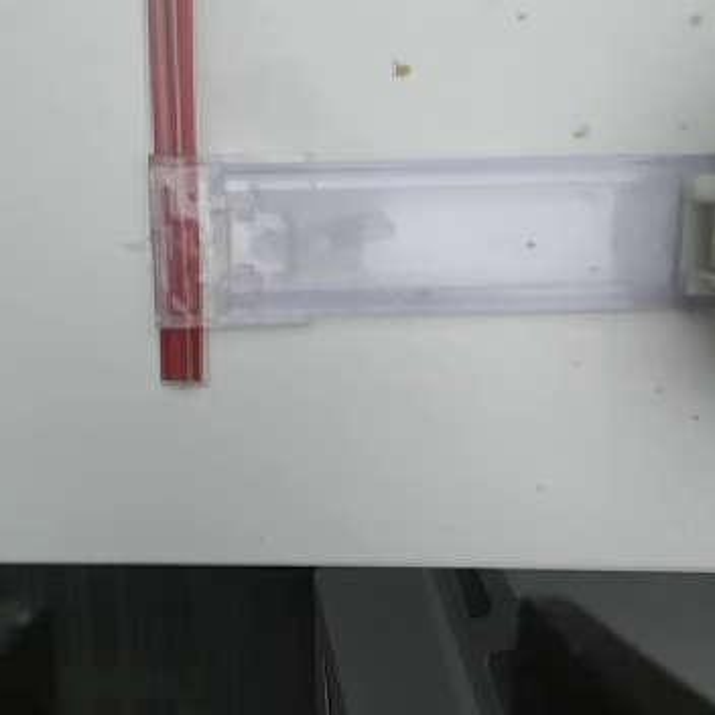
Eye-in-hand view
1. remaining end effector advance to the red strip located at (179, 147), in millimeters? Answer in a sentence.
In the gripper's forward direction, the gap from the tips to the red strip located at (179, 147) measures 136 mm.
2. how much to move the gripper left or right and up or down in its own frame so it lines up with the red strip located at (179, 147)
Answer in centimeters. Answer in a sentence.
It's 2.3 cm left and 4.9 cm up in the gripper's frame.
